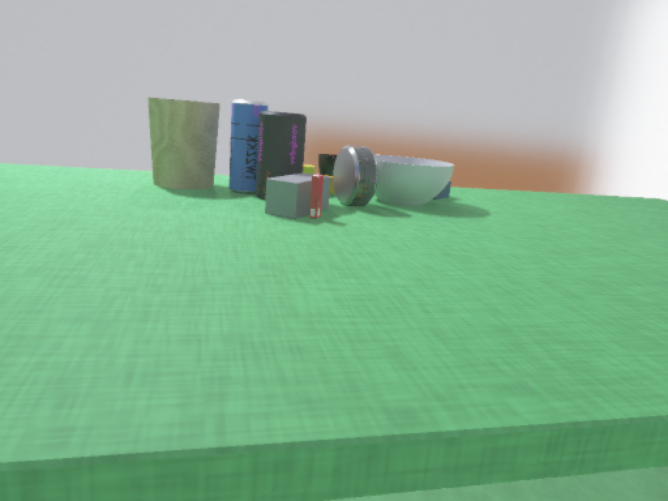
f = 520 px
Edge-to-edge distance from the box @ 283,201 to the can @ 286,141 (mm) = 14
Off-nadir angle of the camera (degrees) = 75
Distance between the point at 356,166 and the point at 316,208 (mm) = 105
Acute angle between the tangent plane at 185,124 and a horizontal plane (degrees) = 87
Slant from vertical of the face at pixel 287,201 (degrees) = 0
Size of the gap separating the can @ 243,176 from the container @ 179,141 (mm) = 24
